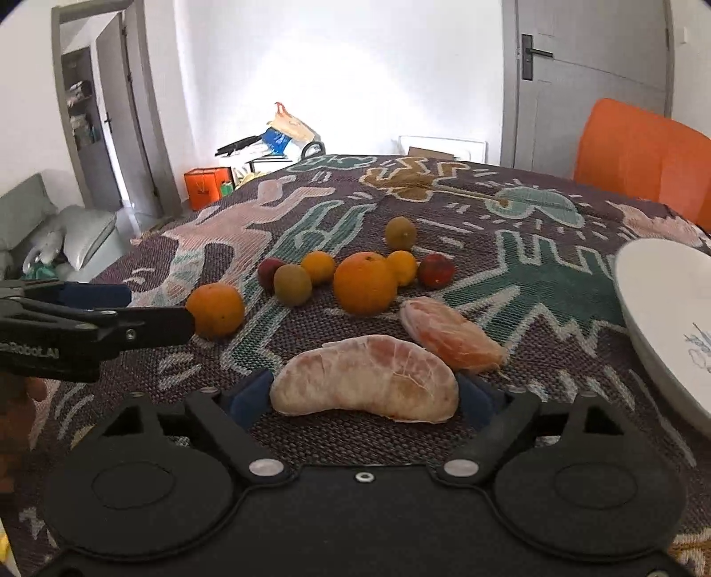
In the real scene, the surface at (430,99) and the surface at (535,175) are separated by 51.2 inches, point to point.
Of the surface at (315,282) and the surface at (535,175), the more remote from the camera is the surface at (535,175).
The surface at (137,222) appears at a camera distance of 102.6 inches.
